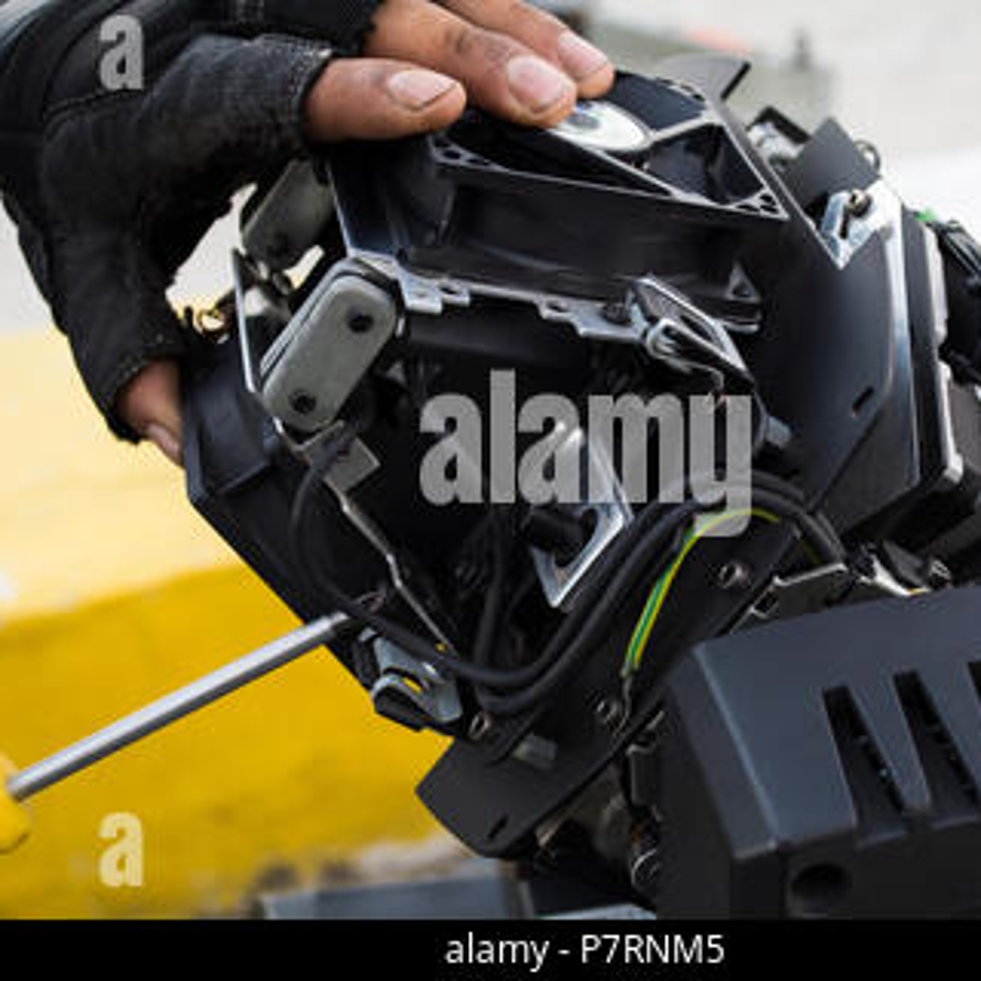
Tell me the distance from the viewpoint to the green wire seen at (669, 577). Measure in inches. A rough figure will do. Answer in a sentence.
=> Measured from the camera, the green wire seen at (669, 577) is 20 inches away.
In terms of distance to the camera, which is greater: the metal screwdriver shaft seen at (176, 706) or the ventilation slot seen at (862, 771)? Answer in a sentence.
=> Of the metal screwdriver shaft seen at (176, 706) and the ventilation slot seen at (862, 771), the one farther from the camera is the metal screwdriver shaft.
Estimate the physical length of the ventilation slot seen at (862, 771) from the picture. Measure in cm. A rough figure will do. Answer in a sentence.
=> In the real world, the longest dimension of the ventilation slot seen at (862, 771) is about 3 centimeters.
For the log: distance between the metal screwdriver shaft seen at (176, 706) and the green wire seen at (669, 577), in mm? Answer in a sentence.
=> The green wire seen at (669, 577) lies at a distance from the metal screwdriver shaft seen at (176, 706) of about 123 millimeters.
